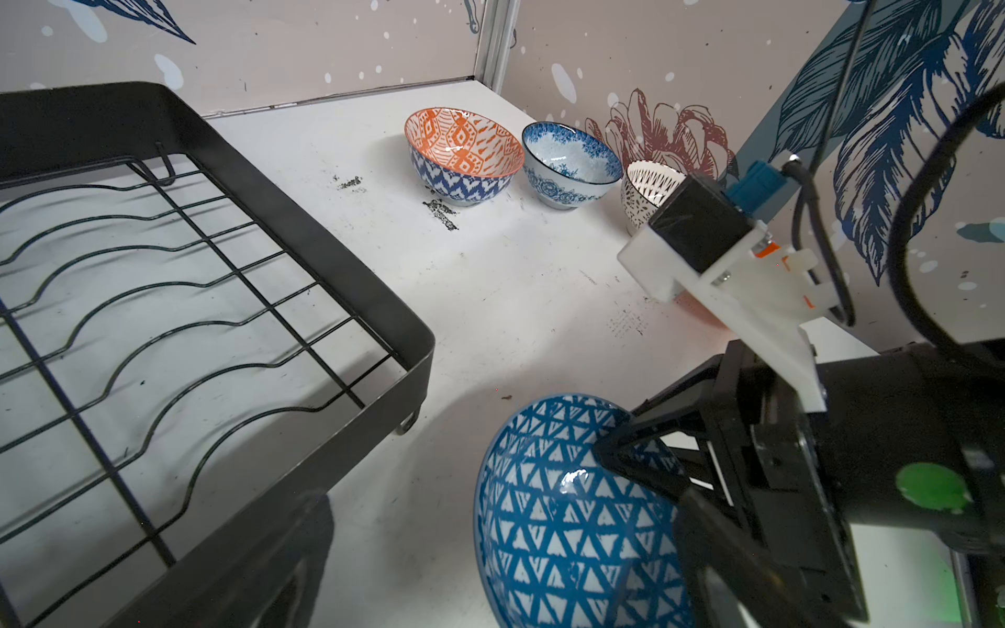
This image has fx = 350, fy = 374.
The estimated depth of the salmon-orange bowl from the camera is 39.6 centimeters.
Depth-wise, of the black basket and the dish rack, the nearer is the dish rack.
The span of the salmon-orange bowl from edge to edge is 12.0 centimeters.
